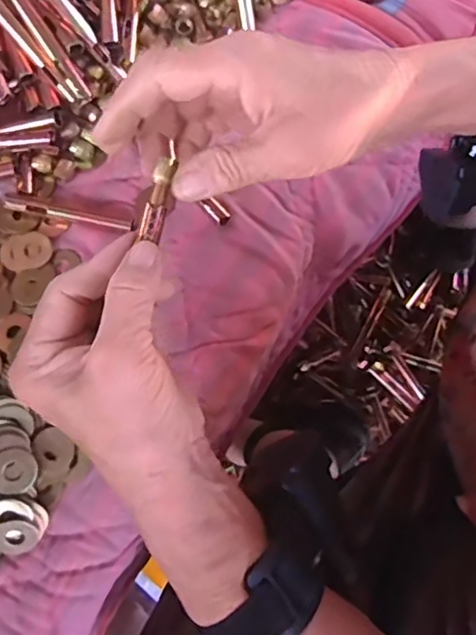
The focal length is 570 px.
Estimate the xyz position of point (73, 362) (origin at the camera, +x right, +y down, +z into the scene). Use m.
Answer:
(-0.072, 0.018, 0.253)

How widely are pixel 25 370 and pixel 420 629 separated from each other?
0.28m

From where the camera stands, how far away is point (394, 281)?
2.476 feet

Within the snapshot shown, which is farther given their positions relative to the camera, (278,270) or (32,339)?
(278,270)

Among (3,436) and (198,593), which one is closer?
(198,593)

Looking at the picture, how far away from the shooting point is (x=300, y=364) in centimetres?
74.0

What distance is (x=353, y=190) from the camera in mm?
385

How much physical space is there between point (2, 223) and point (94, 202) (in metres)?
0.06

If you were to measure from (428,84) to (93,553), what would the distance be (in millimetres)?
300

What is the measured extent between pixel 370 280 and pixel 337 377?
0.435ft

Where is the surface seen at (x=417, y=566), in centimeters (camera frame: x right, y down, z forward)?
(11.1, 15.2, 38.0)

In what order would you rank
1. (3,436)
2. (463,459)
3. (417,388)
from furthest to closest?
1. (417,388)
2. (463,459)
3. (3,436)

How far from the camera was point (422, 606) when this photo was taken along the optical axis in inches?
14.50

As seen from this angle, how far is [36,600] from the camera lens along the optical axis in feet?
1.09

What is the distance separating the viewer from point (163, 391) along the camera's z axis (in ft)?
0.81

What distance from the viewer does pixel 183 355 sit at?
0.35 metres

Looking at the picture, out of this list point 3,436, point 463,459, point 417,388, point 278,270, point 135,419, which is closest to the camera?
point 135,419

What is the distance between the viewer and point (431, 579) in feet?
1.24

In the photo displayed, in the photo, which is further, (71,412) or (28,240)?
(28,240)

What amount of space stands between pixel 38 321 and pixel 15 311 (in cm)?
10.7

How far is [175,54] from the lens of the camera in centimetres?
23.6

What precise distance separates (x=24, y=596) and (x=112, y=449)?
14.0 cm

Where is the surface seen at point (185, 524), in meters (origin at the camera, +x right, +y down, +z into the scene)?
(-0.023, 0.086, 0.256)
